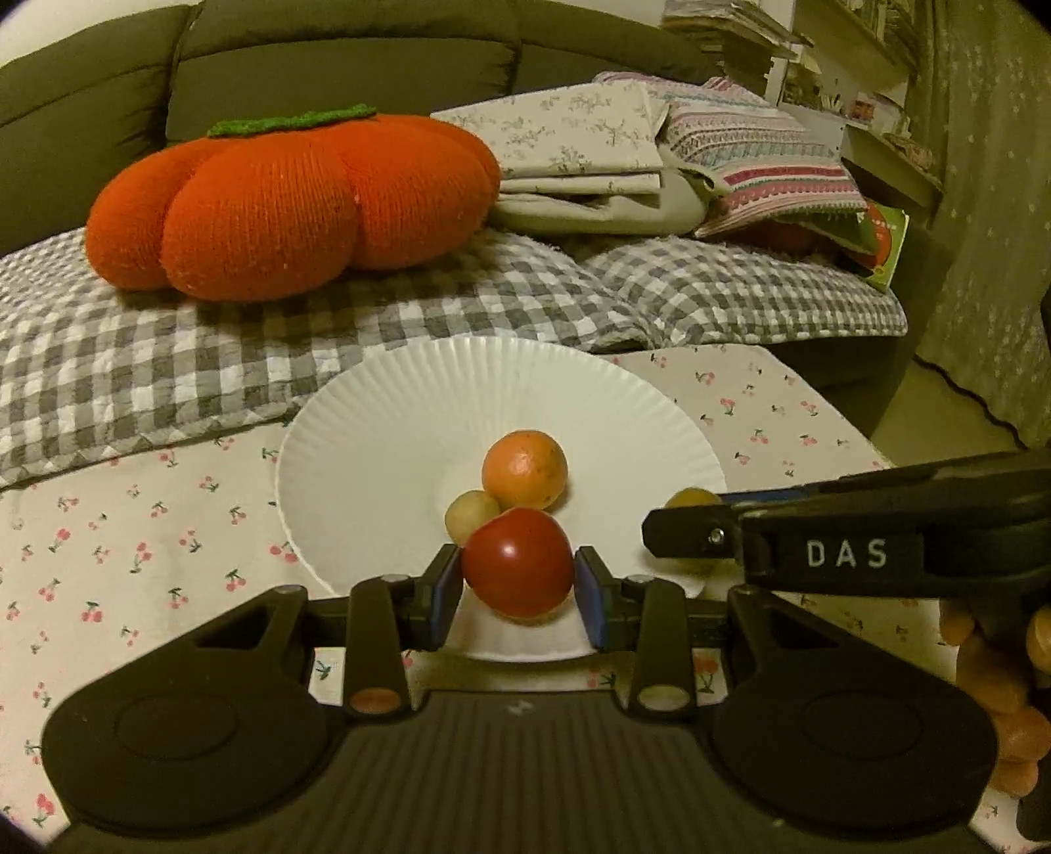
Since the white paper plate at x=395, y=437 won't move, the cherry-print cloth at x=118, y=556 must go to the right in the image to meet it.
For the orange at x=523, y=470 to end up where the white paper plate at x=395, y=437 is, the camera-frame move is 6.8 cm to the left, 1.5 cm up and 3.1 cm forward.
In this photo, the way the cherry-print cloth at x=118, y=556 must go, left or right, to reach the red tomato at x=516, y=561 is right.
